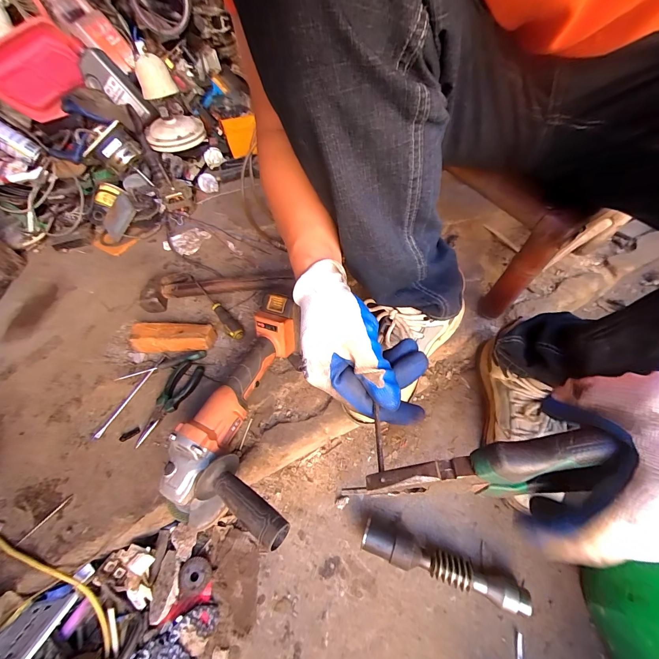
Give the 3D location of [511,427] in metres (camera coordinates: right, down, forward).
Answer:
(0.261, 0.140, 0.440)

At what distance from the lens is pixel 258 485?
0.511 m

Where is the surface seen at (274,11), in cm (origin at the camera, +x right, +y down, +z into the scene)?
(-3.0, -17.3, 16.7)

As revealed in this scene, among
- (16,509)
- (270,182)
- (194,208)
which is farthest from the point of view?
(194,208)

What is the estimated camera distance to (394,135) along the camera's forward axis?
219mm

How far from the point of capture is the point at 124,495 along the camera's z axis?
18.55 inches

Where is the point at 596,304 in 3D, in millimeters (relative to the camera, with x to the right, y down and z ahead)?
(535, -51, 617)

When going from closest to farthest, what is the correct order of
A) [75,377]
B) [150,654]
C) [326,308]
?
[326,308] → [150,654] → [75,377]

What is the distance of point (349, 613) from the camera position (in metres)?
0.411

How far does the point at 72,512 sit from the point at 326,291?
53.7cm

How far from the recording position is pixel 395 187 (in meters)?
0.258

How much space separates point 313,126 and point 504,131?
265 mm

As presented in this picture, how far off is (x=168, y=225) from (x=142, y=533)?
73.3cm

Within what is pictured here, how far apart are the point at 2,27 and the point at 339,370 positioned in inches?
57.68

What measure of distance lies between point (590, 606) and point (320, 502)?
352 millimetres

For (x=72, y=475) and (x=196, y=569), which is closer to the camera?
(x=196, y=569)

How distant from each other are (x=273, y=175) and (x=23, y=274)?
34.65 inches

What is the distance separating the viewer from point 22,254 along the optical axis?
0.846 meters

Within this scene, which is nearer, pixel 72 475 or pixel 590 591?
pixel 590 591

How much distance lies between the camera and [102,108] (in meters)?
0.795

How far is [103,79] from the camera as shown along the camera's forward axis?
837 mm

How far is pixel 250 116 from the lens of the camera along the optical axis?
90.5 cm

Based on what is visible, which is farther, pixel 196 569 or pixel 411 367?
pixel 196 569
